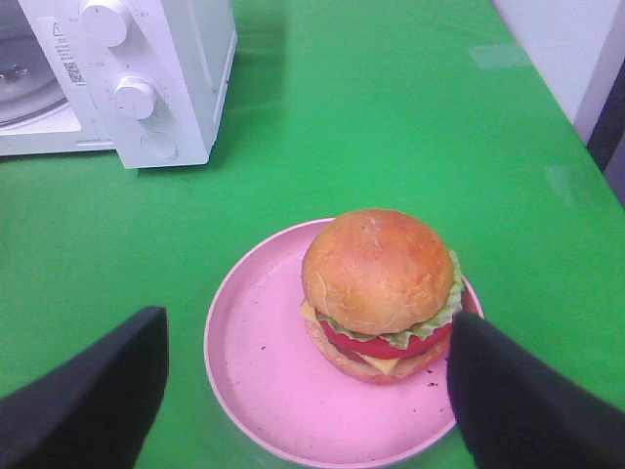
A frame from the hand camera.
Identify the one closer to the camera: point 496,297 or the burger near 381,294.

The burger near 381,294

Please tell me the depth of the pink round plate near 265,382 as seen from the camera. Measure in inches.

Roughly 14.8 inches

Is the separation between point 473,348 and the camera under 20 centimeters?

Yes

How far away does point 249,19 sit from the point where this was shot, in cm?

Roughly 77.2 centimeters

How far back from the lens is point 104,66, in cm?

Roughly 43.3 centimeters

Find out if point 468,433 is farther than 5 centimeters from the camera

Yes

